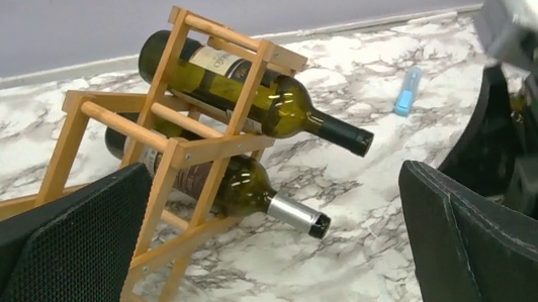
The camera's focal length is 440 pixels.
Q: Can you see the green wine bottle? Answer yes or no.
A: yes
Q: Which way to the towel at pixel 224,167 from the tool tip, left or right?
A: no towel in this image
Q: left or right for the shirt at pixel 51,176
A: no shirt visible
